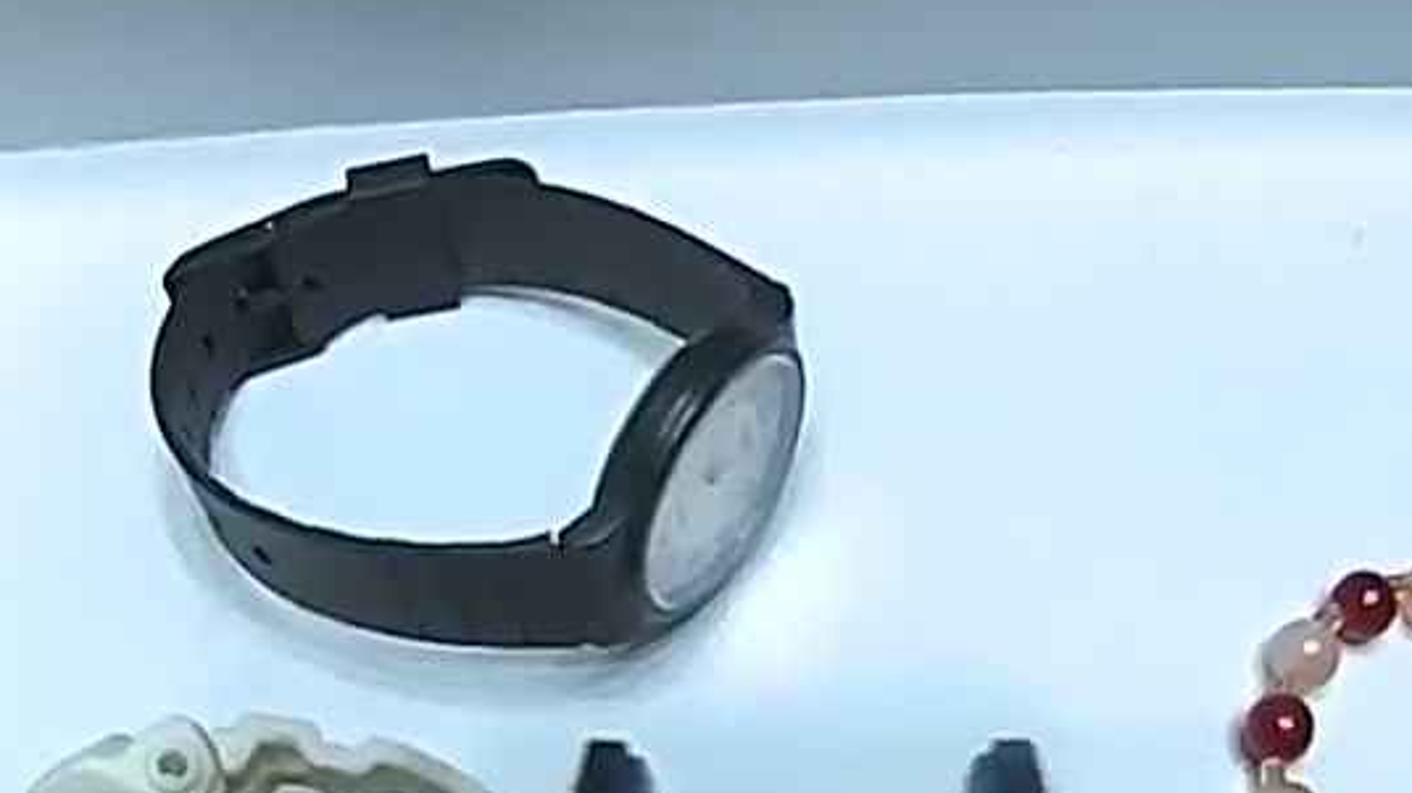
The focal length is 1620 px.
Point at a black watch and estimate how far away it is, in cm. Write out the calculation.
Location: (409, 233)
Edge pixels: (153, 361), (796, 441)
Apparent size = √((796 − 153)² + (441 − 361)²) = 648 px
Actual size ≈ 7.3 cm
Distance from the camera = focal length × actual size / apparent size = 1620 × 7.3 / 648 = 18.2 cm
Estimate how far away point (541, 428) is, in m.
0.190
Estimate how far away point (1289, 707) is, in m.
0.171
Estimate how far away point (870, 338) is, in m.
0.199
